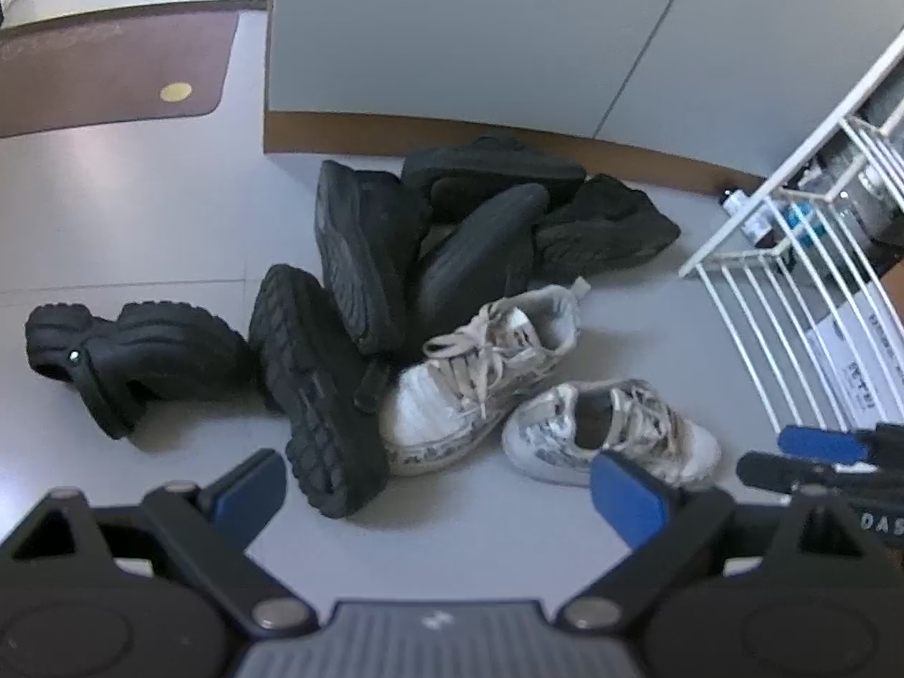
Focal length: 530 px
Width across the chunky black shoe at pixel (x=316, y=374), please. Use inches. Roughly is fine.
4 in
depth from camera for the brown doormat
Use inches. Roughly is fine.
30 in
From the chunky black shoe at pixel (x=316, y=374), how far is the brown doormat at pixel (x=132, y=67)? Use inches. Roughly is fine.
29 in
